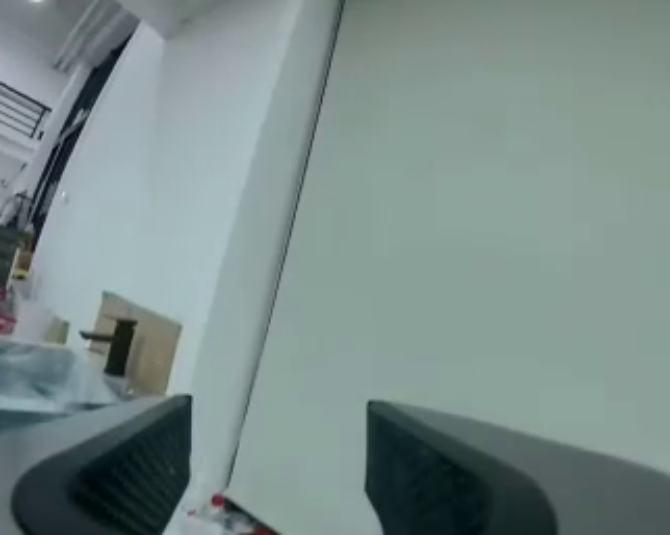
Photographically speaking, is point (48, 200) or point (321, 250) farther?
point (48, 200)

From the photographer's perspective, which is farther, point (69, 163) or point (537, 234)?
point (69, 163)

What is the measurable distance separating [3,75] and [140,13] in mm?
5416

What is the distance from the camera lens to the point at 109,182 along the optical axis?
1383 millimetres

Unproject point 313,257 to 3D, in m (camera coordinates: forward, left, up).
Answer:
(0.919, 0.063, 0.030)

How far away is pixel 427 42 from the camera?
915 millimetres

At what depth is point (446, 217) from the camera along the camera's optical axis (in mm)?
773

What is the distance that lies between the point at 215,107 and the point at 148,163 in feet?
1.405

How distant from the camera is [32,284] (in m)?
1.724

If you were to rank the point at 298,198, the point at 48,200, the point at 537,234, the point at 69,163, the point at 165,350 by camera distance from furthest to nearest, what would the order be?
the point at 48,200
the point at 69,163
the point at 298,198
the point at 165,350
the point at 537,234

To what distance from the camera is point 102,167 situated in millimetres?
1495

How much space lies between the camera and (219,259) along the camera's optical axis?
0.790 meters

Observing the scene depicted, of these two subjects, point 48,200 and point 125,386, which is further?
point 48,200

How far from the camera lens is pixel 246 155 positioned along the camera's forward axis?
0.852 metres

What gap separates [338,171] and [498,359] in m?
0.672

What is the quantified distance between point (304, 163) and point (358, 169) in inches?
8.50

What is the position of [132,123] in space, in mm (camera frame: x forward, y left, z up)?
(1454, 1144, 835)

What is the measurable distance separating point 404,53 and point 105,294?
1.475 meters

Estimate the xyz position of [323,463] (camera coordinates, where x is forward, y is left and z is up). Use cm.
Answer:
(74.3, 1.4, -50.2)

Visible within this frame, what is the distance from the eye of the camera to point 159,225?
1.022 m

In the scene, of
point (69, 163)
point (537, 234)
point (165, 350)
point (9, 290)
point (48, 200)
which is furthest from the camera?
point (48, 200)

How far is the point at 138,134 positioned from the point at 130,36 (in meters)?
3.973

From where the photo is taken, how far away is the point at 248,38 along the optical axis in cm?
110.4
